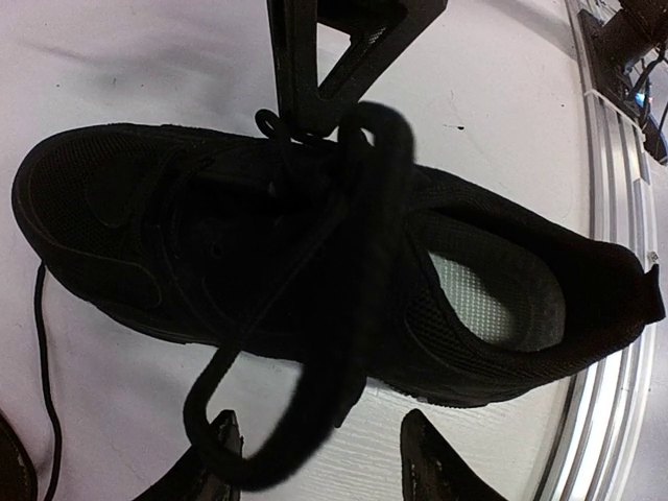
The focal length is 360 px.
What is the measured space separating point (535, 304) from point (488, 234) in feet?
0.14

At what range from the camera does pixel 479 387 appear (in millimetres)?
105

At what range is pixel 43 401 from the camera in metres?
0.14

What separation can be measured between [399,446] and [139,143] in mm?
190

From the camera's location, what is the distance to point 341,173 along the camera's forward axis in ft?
0.30

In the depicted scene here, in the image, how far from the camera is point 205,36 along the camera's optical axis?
225mm

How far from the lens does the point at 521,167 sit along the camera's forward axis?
23.6cm

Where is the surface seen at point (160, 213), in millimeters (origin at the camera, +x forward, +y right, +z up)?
(107, -54, 10)

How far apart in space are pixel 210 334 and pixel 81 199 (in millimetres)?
69

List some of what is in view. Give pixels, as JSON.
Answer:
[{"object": "laces", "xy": [273, 127]}]

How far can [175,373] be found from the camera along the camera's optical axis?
0.16 m

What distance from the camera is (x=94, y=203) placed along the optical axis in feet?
0.36

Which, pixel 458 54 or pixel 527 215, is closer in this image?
pixel 527 215

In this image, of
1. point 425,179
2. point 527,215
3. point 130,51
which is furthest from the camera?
point 130,51

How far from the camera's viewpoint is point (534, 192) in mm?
232

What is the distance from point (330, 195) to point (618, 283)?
0.336ft

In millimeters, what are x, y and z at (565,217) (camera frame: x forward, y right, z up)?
(231, 185, 21)

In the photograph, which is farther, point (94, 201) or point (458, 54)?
point (458, 54)
